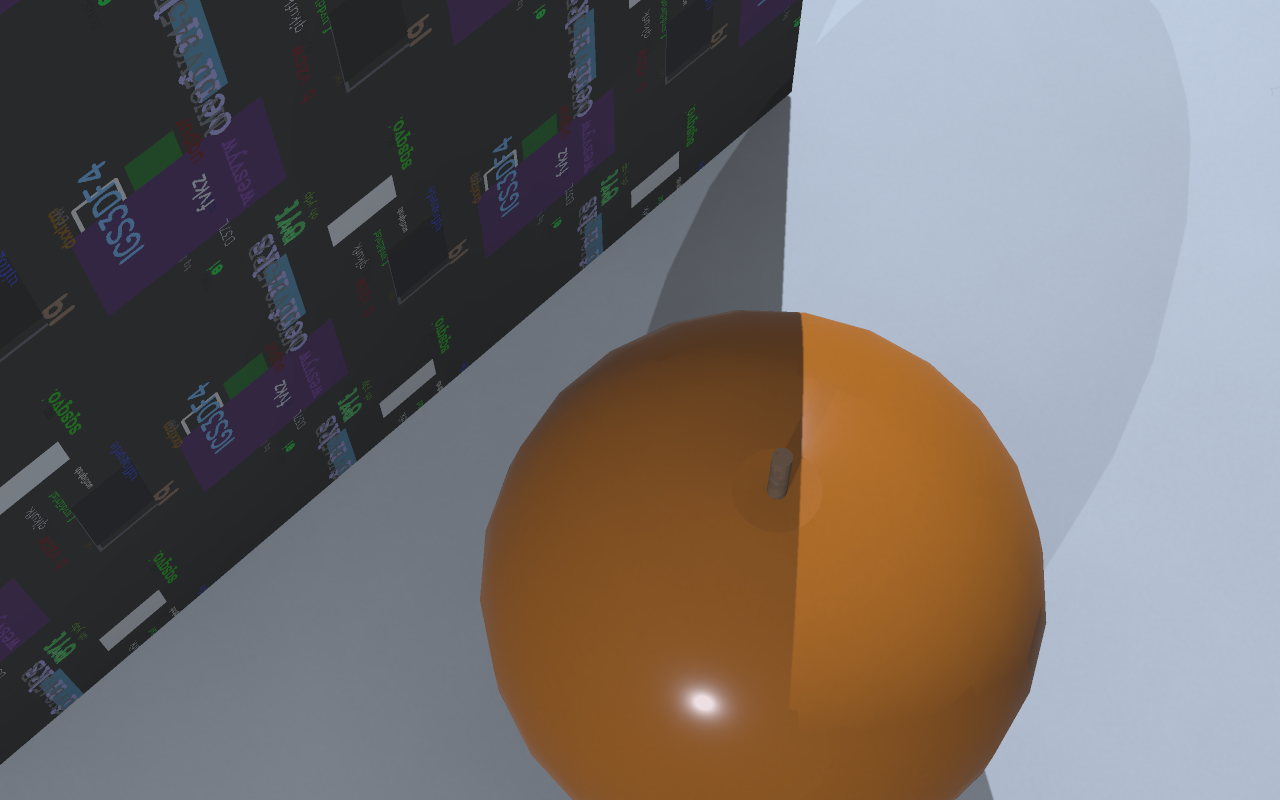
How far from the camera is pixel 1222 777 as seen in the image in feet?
0.970

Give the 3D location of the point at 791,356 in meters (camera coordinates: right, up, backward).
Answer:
(0.020, 0.006, -0.251)

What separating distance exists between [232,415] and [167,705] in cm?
5.5

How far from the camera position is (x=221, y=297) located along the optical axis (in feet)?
0.819

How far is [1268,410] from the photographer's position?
0.322 metres

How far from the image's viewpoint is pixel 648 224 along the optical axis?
337mm

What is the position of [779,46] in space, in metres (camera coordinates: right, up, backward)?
(0.024, 0.060, -0.329)

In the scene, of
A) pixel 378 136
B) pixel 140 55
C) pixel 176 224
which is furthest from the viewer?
pixel 378 136

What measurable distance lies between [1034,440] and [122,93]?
0.170 m

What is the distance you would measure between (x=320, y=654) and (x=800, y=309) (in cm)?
9.9

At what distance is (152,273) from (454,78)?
4.9cm

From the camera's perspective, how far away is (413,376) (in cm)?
31.1

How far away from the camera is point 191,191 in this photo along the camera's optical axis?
228mm

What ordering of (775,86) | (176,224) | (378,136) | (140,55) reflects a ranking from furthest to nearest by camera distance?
(775,86)
(378,136)
(176,224)
(140,55)

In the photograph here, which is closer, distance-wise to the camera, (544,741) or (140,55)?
(140,55)

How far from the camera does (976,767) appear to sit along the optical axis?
0.833 feet

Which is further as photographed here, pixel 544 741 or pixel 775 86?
pixel 775 86

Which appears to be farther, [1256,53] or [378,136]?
[1256,53]

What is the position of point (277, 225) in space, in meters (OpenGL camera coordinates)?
(-0.046, 0.022, -0.248)

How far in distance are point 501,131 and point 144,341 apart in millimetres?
62

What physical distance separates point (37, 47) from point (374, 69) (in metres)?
0.056

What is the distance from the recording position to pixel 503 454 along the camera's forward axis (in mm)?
319

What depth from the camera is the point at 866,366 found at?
0.827 feet
